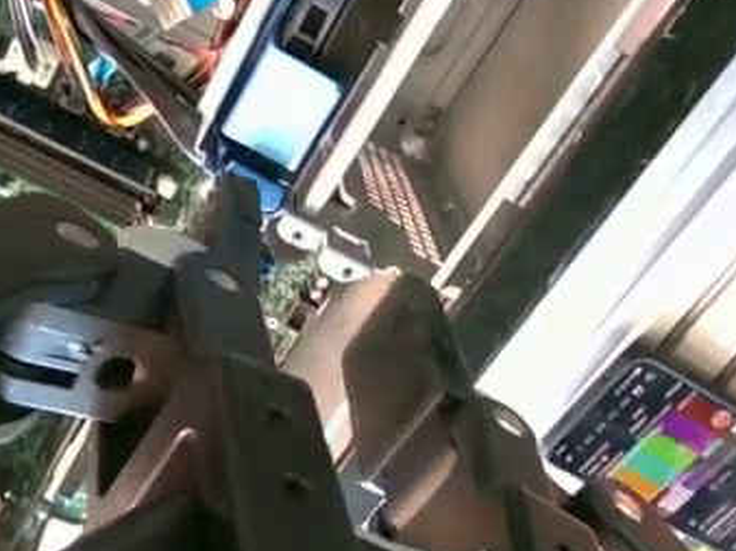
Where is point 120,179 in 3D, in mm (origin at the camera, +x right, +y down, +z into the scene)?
(-106, -41, 361)

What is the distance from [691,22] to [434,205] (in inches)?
5.35

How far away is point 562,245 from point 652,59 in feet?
0.162

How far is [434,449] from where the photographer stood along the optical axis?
0.119m

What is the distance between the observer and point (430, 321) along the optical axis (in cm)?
14.0

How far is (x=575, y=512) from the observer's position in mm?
118

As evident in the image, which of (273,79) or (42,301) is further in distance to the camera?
(273,79)

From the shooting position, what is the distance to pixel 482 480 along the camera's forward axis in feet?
0.348

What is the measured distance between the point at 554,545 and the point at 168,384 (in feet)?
0.161

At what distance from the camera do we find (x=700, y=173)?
424mm

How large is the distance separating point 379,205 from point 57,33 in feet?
0.421

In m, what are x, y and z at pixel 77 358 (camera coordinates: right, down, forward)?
(-0.035, 0.010, 0.099)

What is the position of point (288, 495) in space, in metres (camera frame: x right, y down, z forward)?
(-0.007, 0.020, 0.078)

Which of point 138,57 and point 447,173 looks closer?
point 138,57

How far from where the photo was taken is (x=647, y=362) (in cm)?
45.0

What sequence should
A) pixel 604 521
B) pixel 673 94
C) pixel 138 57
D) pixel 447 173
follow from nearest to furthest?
1. pixel 604 521
2. pixel 673 94
3. pixel 138 57
4. pixel 447 173

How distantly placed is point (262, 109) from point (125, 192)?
0.163 metres

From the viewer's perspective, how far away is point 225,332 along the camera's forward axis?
0.103 metres

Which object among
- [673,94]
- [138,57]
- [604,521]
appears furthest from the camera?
[138,57]

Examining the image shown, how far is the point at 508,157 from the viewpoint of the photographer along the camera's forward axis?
12.01 inches

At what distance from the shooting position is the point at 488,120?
33.8 cm

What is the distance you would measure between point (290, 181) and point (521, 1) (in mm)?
175
